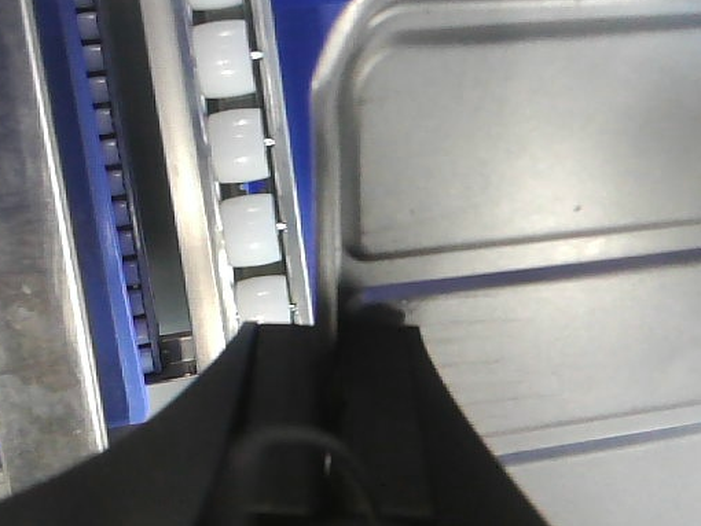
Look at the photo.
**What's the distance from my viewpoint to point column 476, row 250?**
0.128 meters from the camera.

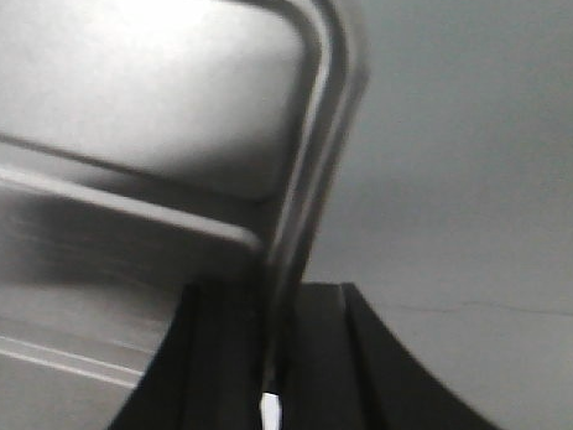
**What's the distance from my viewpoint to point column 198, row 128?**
0.117 meters from the camera.

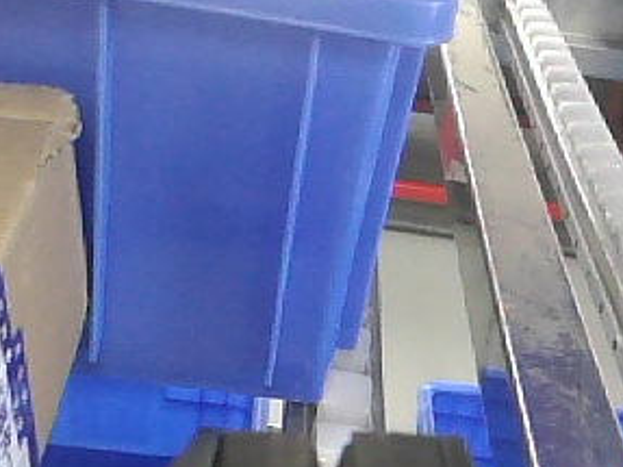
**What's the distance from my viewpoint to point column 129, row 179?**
0.369 meters from the camera.

